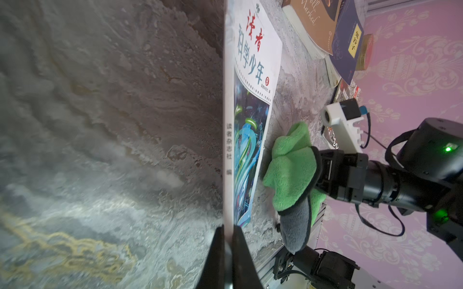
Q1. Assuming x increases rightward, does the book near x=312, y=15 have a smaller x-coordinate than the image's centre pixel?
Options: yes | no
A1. no

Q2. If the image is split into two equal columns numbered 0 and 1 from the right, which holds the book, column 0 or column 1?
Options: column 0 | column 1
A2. column 0

